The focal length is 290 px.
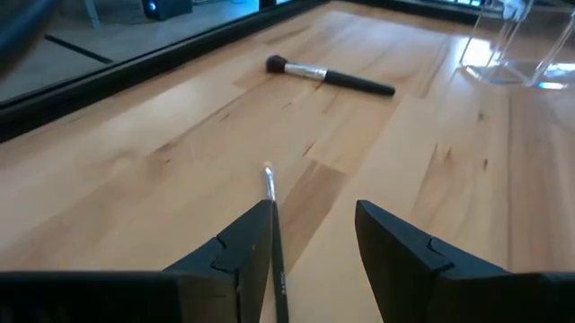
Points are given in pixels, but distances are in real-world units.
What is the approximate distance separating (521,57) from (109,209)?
1.493ft

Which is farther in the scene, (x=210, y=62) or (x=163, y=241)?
(x=210, y=62)

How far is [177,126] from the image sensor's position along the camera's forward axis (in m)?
0.242

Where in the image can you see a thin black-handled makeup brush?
[278,255]

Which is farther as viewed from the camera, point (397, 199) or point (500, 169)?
point (500, 169)

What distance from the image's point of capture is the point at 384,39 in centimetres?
42.4

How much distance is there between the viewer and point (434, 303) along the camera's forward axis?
0.195 ft

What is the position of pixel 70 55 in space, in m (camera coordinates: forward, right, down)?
(2.268, -1.724, -0.862)

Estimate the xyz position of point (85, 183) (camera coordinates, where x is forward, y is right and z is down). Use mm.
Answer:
(190, -134, 13)

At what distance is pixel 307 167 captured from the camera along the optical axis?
212mm

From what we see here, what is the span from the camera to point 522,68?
0.346 m

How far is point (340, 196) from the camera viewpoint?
191mm

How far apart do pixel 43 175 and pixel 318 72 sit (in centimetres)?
25.3

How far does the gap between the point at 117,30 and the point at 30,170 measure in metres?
3.133

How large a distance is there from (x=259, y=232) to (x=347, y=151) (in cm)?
16.0

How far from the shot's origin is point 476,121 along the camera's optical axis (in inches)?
10.59

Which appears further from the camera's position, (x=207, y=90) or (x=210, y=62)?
(x=210, y=62)

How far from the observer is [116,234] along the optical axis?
163 mm
